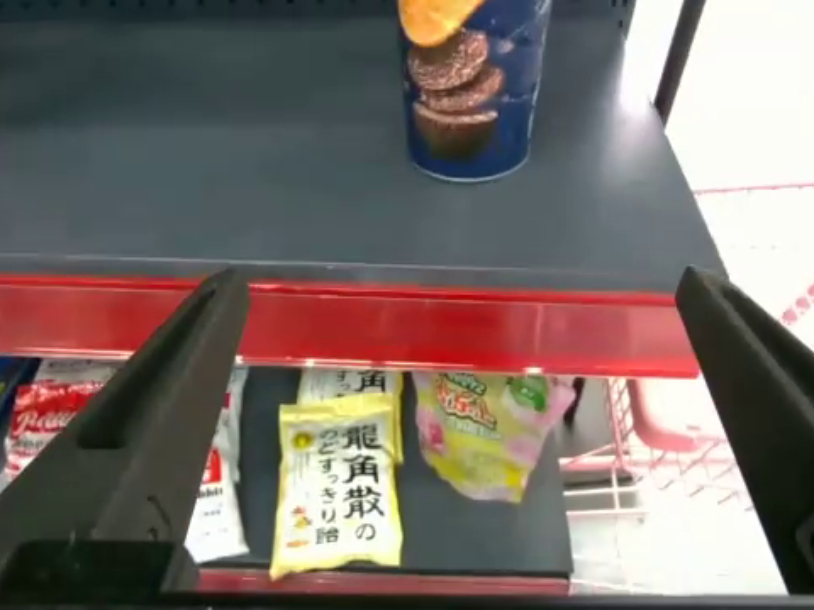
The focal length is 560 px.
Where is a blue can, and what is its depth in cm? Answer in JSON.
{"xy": [473, 61], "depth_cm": 24.7}
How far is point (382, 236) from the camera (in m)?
0.281
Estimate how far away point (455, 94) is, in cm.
26.1
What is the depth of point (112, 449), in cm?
7.5
